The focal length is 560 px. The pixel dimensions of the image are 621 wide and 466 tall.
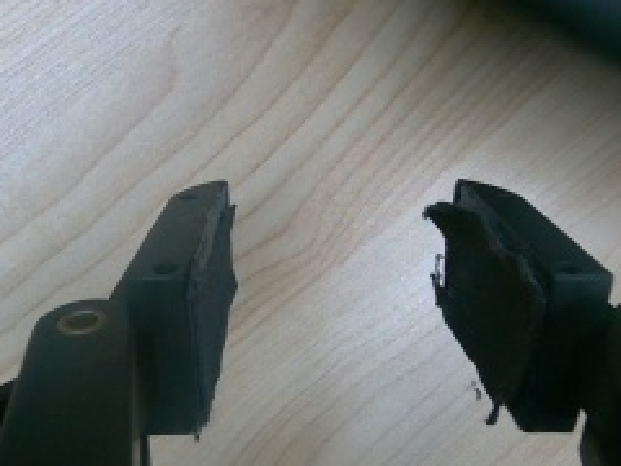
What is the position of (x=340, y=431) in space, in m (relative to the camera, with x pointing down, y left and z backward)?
(0.060, -0.009, -0.169)

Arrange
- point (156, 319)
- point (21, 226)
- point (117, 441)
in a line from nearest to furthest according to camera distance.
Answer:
point (117, 441) → point (156, 319) → point (21, 226)

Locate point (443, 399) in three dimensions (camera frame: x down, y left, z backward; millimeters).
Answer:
(52, -41, -174)

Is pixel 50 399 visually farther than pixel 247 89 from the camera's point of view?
No

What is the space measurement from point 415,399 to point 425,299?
0.031m

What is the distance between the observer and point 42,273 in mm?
161

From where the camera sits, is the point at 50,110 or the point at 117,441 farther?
the point at 50,110

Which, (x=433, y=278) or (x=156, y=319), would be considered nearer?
(x=156, y=319)

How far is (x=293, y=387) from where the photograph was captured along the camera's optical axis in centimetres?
16.8

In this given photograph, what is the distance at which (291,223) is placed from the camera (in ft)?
0.559

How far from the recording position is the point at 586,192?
0.183m

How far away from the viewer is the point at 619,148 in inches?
7.28

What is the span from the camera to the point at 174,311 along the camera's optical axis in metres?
0.080

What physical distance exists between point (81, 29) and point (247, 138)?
0.058 m

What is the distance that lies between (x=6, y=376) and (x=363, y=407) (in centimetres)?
10.5

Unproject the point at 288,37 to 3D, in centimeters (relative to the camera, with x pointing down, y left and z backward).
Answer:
(-6.0, 0.7, -17.3)

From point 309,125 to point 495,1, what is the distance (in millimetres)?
74

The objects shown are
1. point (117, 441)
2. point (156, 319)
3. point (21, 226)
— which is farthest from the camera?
point (21, 226)

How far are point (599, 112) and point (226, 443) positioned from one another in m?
0.158

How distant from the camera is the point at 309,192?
171mm

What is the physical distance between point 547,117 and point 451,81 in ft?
0.111

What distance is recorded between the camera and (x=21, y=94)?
162 millimetres

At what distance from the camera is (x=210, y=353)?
9.0 centimetres
